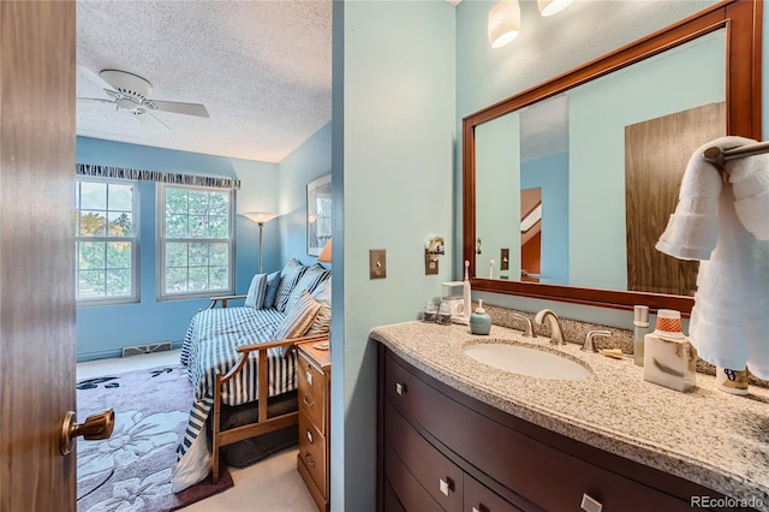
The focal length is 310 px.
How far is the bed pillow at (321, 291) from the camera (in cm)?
253.1
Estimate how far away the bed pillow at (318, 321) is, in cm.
205.9
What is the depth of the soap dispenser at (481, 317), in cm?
122.2
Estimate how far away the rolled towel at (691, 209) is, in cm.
59.2
